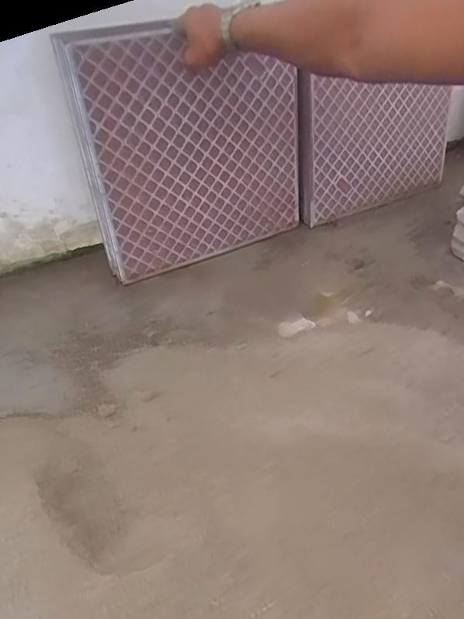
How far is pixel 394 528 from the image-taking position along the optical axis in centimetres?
50.2

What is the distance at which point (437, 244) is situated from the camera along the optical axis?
97.3 cm

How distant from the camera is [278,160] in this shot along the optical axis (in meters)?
0.918

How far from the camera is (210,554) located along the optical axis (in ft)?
1.581

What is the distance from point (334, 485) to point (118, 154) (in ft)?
1.862

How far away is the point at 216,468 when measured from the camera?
1.824 feet

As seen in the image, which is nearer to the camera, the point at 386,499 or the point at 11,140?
the point at 386,499

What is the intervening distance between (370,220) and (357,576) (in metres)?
0.741

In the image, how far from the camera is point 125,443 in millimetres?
606

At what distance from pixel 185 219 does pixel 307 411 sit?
0.427 meters

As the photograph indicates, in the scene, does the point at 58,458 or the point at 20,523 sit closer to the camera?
the point at 20,523

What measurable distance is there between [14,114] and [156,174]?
9.10 inches

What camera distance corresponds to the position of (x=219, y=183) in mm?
867

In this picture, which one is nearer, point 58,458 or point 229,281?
point 58,458

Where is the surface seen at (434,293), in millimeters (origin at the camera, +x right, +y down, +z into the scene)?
(362, -28, 852)

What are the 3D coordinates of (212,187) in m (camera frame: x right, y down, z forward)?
(-0.036, -0.221, 0.862)

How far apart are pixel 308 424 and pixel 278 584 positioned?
175mm

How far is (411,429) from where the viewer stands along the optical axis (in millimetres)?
561

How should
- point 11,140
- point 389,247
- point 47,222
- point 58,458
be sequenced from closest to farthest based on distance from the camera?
point 58,458
point 11,140
point 47,222
point 389,247

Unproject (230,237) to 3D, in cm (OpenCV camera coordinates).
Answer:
(-0.2, -13.8, 91.5)

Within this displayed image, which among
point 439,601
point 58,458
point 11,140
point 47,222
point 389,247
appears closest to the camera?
point 439,601

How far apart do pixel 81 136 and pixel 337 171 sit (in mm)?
516

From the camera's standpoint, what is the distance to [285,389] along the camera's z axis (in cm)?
63.6
